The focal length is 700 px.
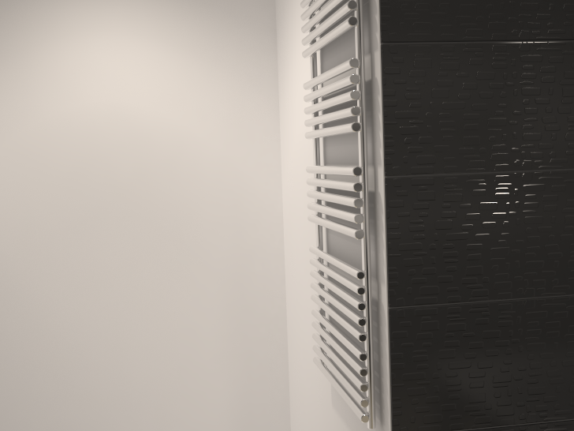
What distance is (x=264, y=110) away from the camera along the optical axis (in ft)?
8.59

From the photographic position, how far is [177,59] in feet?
8.35

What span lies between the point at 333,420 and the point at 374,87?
1.02 m

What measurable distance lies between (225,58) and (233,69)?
50 millimetres

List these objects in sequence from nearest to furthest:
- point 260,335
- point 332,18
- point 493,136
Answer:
point 493,136 < point 332,18 < point 260,335

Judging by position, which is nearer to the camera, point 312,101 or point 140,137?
point 312,101

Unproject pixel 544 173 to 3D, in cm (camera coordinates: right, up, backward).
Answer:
(56, 9, -155)

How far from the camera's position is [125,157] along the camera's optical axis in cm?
254

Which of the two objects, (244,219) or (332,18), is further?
(244,219)

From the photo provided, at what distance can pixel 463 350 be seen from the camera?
1545 millimetres

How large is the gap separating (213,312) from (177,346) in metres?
0.18

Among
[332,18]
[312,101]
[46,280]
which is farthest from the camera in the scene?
[46,280]

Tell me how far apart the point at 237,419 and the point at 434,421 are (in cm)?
129

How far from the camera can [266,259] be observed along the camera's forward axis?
2.66 metres

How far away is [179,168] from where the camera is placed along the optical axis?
2.58m

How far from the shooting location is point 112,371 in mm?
2585

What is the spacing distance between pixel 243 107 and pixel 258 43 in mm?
249

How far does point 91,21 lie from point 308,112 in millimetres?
1027

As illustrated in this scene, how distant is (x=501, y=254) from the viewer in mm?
1545

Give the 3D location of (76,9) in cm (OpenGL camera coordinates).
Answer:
(-76, 74, -246)

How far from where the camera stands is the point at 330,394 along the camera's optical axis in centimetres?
206

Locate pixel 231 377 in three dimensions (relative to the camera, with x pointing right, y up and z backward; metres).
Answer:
(-0.21, -0.62, -2.67)

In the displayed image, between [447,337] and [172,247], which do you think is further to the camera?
[172,247]
